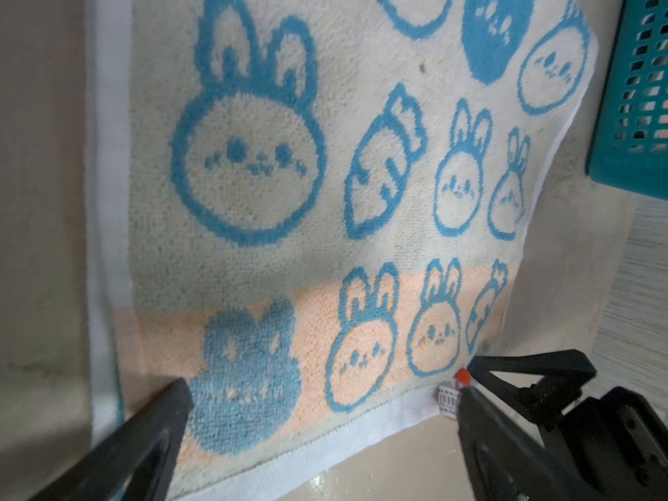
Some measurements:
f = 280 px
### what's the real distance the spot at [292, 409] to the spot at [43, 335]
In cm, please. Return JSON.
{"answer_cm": 9.2}

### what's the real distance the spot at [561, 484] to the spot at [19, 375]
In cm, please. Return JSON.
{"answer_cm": 13.1}

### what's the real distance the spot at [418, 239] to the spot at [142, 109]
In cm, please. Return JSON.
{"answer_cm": 12.3}

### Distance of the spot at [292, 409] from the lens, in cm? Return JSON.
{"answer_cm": 12.6}

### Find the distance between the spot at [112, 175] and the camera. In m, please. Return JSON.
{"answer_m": 0.070}

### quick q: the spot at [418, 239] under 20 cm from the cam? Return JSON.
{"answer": true}

